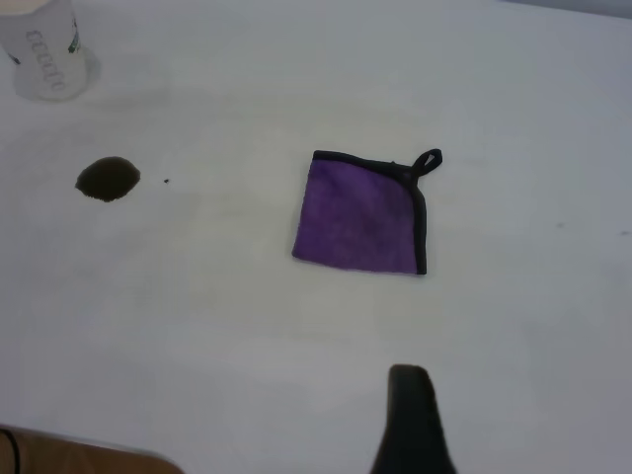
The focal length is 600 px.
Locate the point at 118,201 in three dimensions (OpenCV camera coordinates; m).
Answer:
(-0.178, -0.037, 0.560)

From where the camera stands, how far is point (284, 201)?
0.564 meters

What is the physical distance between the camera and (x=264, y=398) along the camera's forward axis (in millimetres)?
471

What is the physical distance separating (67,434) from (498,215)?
1.341ft

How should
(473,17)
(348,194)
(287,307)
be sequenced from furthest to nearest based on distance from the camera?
(473,17)
(348,194)
(287,307)

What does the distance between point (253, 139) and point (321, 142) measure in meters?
0.068

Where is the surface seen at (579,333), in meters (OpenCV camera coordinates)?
(0.223, 0.076, 0.503)

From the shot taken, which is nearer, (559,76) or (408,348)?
(408,348)

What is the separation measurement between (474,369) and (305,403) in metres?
0.139

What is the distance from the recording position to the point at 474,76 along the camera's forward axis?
0.651 metres

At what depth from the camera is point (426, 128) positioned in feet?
2.009

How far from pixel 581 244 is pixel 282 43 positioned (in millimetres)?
375

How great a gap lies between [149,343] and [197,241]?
0.330 ft

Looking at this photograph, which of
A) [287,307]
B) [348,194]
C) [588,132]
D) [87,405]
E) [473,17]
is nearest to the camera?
[87,405]

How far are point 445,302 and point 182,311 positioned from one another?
22.4 cm

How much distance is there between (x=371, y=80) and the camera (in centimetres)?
64.5

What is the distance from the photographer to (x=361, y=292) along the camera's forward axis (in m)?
0.519

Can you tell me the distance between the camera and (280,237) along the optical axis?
0.545 meters

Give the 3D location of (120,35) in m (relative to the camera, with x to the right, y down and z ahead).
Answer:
(-0.210, -0.230, 0.671)

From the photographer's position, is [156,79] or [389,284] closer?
[389,284]

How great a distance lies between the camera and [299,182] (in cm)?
57.5

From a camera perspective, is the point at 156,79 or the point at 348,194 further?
the point at 156,79

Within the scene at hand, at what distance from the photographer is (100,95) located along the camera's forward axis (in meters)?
0.625
